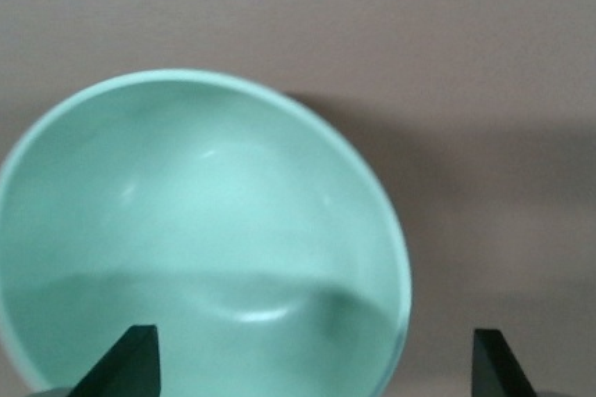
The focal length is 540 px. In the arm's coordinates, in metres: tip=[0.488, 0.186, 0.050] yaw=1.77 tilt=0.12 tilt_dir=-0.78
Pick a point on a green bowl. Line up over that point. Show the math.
Green bowl: at (184, 201)
Spot straight below the gripper: (336, 285)
Gap right in the picture ≈ -0.059 m
Gap up in the picture ≈ 0.030 m
Picture right, in the arm's axes = (cos(yaw), sin(yaw)) = (cos(1.77), sin(1.77)) = (-0.198, 0.980)
Picture up, in the arm's axes = (-sin(yaw), cos(yaw)) = (-0.980, -0.198)
Move = gap right * picture right + gap up * picture up = -0.059 * (-0.198, 0.980) + 0.030 * (-0.980, -0.198) = (-0.018, -0.064) m
Goal = tip + move = (0.488, 0.186) + (-0.018, -0.064) = (0.470, 0.122) m
Length of the move = sqrt((-0.018)^2 + (-0.064)^2) = 0.066 m
Lined up before the move (within 0.02 m)? 0.066 >= 0.02, so no
